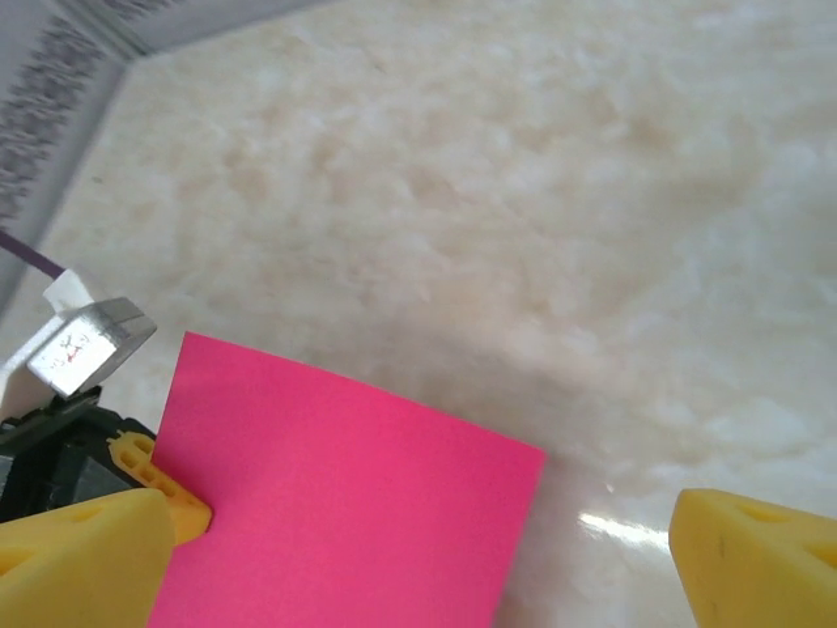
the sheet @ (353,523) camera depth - 24.4 cm.
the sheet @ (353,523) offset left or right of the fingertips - 3.1 cm to the left.
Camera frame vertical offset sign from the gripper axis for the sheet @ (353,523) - Down.
